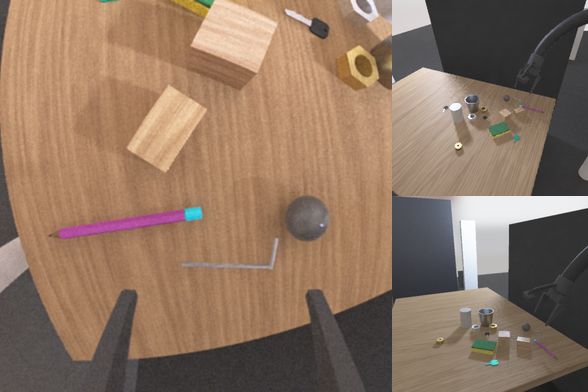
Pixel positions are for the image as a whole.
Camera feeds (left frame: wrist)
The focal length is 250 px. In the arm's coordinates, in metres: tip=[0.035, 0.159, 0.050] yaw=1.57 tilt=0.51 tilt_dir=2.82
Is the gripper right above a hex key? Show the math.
Hex key: pixel (238, 266)
Where the gripper would land: (201, 233)
Gap right in the picture ≈ 0.033 m
Gap up in the picture ≈ -0.031 m
Picture right, in the arm's axes = (cos(yaw), sin(yaw)) = (cos(1.57), sin(1.57)) = (0.001, 1.000)
Picture up, in the arm's axes = (-sin(yaw), cos(yaw)) = (-1.000, 0.001)
Move = gap right × picture right + gap up × picture up = 0.033 × (0.001, 1.000) + (-0.031) × (-1.000, 0.001) = (0.031, 0.033) m
New position = tip + move = (0.035, 0.159) + (0.031, 0.033) = (0.066, 0.192) m
Distance to move = √(0.031² + 0.033²) = 0.045 m
Lined up (within 0.02 m)? 0.045 ≥ 0.02, so no
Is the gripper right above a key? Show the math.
Key: pixel (312, 24)
Where the gripper would land: (201, 233)
Gap right in the picture ≈ 0.107 m
Gap up in the picture ≈ 0.202 m
Picture right, in the arm's axes = (cos(yaw), sin(yaw)) = (cos(1.57), sin(1.57)) = (0.001, 1.000)
Picture up, in the arm's axes = (-sin(yaw), cos(yaw)) = (-1.000, 0.001)
Move = gap right × picture right + gap up × picture up = 0.107 × (0.001, 1.000) + 0.202 × (-1.000, 0.001) = (-0.202, 0.107) m
New position = tip + move = (0.035, 0.159) + (-0.202, 0.107) = (-0.167, 0.266) m
Distance to move = √((-0.202)² + 0.107²) = 0.229 m
Lined up (within 0.02 m)? 0.229 ≥ 0.02, so no
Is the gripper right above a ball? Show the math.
Ball: pixel (306, 218)
Where the gripper would land: (201, 233)
Gap right in the picture ≈ 0.078 m
Gap up in the picture ≈ 0.019 m
Picture right, in the arm's axes = (cos(yaw), sin(yaw)) = (cos(1.57), sin(1.57)) = (0.001, 1.000)
Picture up, in the arm's axes = (-sin(yaw), cos(yaw)) = (-1.000, 0.001)
Move = gap right × picture right + gap up × picture up = 0.078 × (0.001, 1.000) + 0.019 × (-1.000, 0.001) = (-0.019, 0.078) m
New position = tip + move = (0.035, 0.159) + (-0.019, 0.078) = (0.016, 0.237) m
Distance to move = √((-0.019)² + 0.078²) = 0.080 m
Lined up (within 0.02 m)? 0.080 ≥ 0.02, so no
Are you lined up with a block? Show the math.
Block: pixel (166, 128)
Where the gripper would land: (201, 233)
Gap right in the picture ≈ -0.025 m
Gap up in the picture ≈ 0.084 m
Picture right, in the arm's axes = (cos(yaw), sin(yaw)) = (cos(1.57), sin(1.57)) = (0.001, 1.000)
Picture up, in the arm's axes = (-sin(yaw), cos(yaw)) = (-1.000, 0.001)
Move = gap right × picture right + gap up × picture up = -0.025 × (0.001, 1.000) + 0.084 × (-1.000, 0.001) = (-0.084, -0.025) m
New position = tip + move = (0.035, 0.159) + (-0.084, -0.025) = (-0.049, 0.134) m
Distance to move = √((-0.084)² + (-0.025)²) = 0.088 m
Lined up (within 0.02 m)? 0.088 ≥ 0.02, so no
